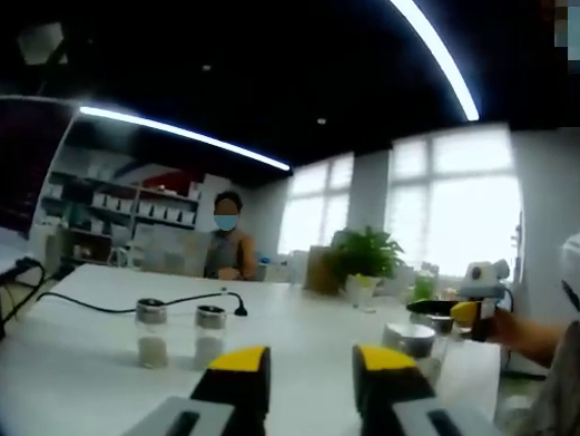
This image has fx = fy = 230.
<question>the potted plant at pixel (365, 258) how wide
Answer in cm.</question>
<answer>34.2 cm</answer>
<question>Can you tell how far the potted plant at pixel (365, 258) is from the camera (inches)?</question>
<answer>43.6 in</answer>
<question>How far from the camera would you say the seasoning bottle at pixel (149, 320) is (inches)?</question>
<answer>9.4 in</answer>
